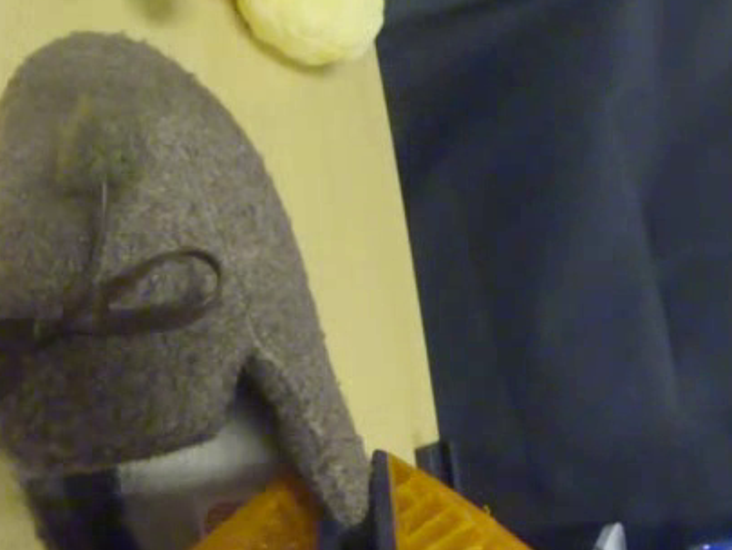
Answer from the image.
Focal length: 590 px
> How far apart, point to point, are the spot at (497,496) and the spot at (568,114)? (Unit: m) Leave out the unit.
0.837
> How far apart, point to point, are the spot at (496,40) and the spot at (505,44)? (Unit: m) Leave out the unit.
0.021
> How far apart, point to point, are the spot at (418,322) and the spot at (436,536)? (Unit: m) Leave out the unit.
0.497
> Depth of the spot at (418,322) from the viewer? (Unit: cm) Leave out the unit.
60.0
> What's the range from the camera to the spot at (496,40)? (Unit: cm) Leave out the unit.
100.3
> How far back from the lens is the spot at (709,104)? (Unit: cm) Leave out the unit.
82.1
